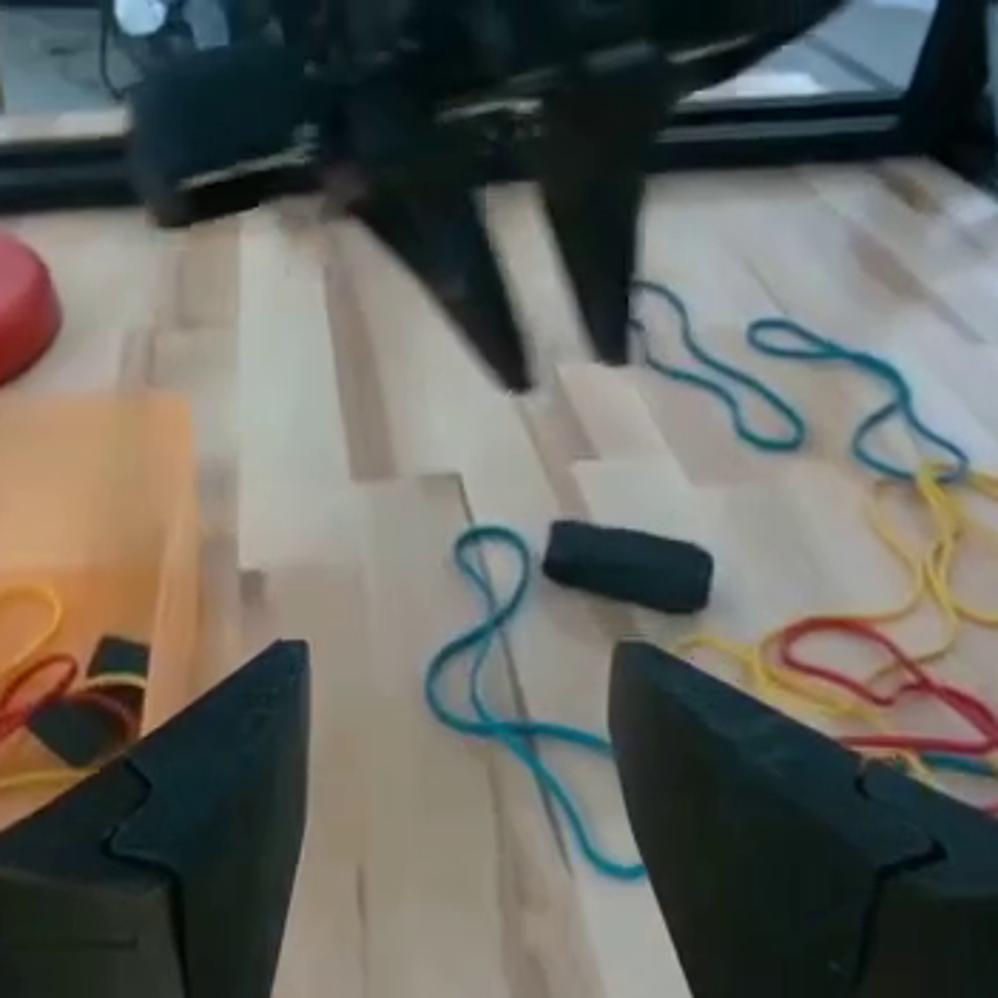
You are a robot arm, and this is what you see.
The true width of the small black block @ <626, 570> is 0.025 metres.
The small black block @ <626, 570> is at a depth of 0.302 metres.
